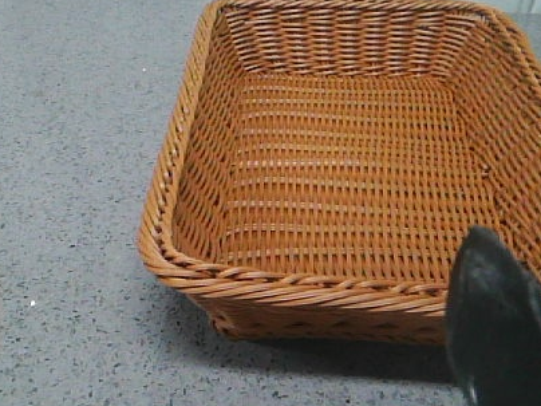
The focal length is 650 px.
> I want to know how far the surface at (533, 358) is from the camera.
Looks like 0.084 m.
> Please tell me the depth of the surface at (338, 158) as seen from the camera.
I'd estimate 0.457 m.
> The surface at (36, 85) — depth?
Its depth is about 0.541 m.
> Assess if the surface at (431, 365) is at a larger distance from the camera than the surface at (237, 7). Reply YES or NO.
NO
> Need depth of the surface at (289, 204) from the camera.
I'd say 0.414 m.
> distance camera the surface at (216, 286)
Somewhere near 0.277 m.
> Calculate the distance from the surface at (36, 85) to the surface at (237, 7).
It comes to 0.181 m.
